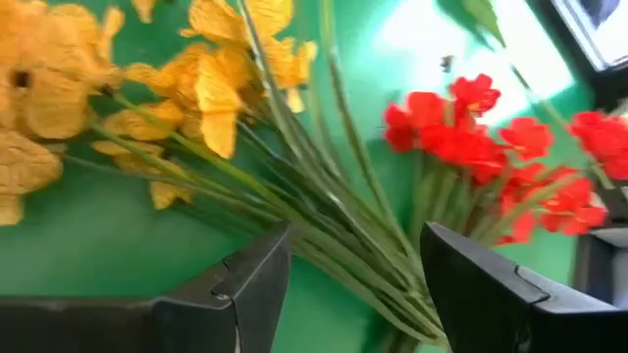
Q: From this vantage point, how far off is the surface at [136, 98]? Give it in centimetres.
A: 11.4 centimetres
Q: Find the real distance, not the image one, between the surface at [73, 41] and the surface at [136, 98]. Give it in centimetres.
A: 2.6 centimetres
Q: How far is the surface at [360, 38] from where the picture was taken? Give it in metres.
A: 0.195 metres
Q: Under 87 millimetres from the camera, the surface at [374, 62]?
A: no
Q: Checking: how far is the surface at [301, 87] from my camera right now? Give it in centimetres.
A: 15.7 centimetres
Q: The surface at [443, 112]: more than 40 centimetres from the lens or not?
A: no
